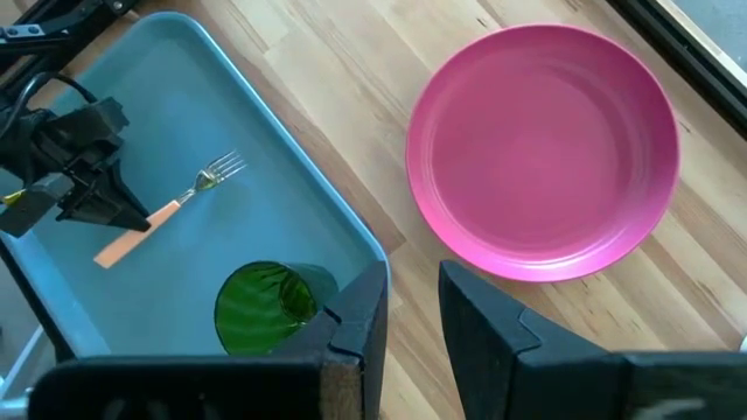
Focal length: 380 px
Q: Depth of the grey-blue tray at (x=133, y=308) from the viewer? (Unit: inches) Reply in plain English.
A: The grey-blue tray at (x=133, y=308) appears at a camera distance of 17.7 in.
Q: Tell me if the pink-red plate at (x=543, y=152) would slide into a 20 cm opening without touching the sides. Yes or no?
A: no
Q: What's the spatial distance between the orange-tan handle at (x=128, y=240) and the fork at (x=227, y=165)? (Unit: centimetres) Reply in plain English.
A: The estimated distance from the fork at (x=227, y=165) to the orange-tan handle at (x=128, y=240) is 14.0 cm.
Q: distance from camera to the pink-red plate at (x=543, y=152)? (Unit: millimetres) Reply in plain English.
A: The pink-red plate at (x=543, y=152) appears at a camera distance of 388 mm.
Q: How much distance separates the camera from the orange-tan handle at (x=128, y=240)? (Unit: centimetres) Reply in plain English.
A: The orange-tan handle at (x=128, y=240) appears at a camera distance of 42.9 cm.
